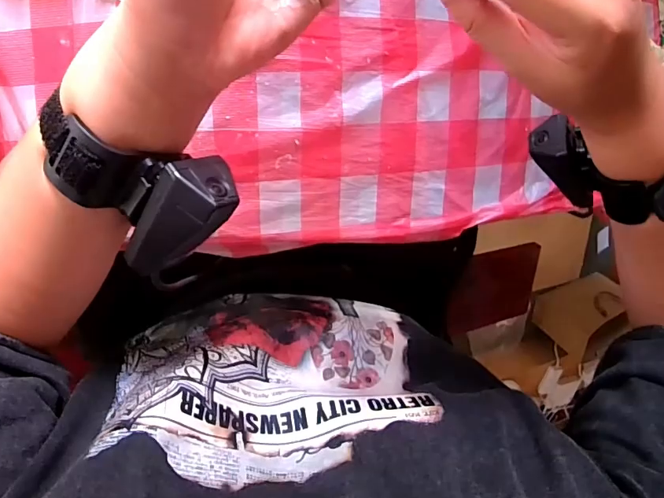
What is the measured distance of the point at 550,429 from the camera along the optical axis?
0.269 metres

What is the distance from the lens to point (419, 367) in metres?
0.358

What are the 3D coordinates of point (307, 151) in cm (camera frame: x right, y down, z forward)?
(-1.7, -6.7, 32.9)

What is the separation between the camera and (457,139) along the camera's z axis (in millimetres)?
366

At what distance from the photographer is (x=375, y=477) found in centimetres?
24.3

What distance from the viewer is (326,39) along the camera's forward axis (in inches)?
11.88

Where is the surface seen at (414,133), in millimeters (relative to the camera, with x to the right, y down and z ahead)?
(63, -83, 350)

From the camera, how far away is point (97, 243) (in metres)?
0.236

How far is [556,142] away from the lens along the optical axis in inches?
10.96

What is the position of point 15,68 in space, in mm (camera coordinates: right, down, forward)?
(-196, -111, 241)

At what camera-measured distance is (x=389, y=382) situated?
33.9cm

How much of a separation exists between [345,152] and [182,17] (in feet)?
0.616

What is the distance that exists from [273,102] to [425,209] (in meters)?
0.149

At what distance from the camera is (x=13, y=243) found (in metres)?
0.214
